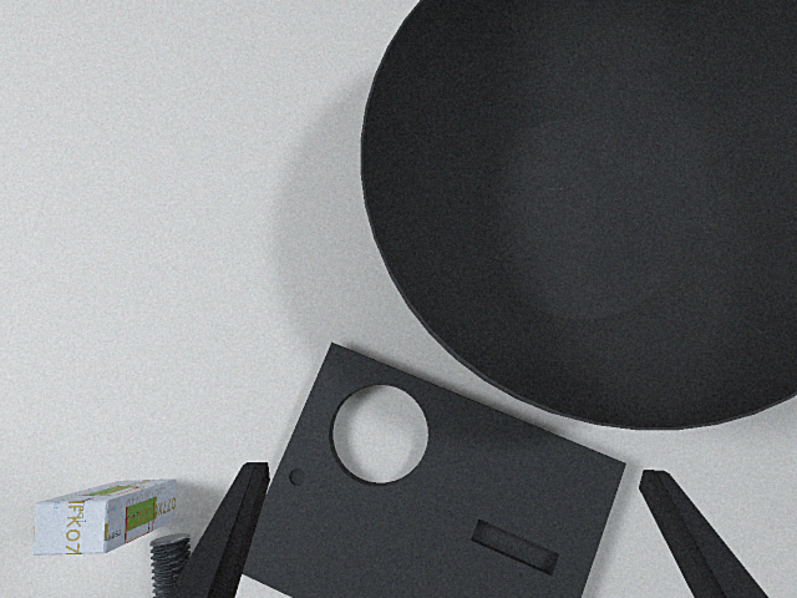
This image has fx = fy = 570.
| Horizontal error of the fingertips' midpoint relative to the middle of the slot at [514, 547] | 72 mm |
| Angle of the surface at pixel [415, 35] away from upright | 6 degrees |
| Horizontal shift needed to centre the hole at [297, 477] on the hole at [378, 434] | 48 mm |
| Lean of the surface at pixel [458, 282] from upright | 49 degrees |
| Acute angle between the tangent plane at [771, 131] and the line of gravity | 38 degrees |
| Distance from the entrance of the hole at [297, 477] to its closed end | 3 mm |
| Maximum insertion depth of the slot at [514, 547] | 8 mm |
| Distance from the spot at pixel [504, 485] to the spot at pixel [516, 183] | 166 mm |
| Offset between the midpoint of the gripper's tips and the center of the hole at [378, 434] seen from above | 31 mm |
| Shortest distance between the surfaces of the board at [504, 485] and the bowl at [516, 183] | 33 mm |
